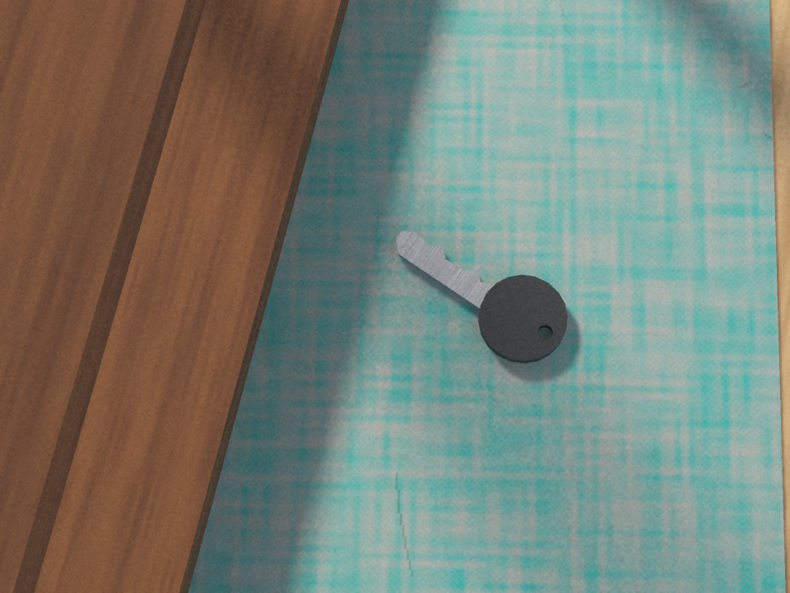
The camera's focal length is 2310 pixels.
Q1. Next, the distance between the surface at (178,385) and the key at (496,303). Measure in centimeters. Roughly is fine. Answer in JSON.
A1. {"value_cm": 9}

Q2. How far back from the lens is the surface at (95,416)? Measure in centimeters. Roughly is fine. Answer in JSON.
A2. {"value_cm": 58}

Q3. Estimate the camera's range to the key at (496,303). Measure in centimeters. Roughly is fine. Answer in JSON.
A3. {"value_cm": 60}

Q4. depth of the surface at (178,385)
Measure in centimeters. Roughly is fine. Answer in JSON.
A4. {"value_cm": 58}

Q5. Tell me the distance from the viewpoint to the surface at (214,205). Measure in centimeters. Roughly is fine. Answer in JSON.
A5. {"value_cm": 60}

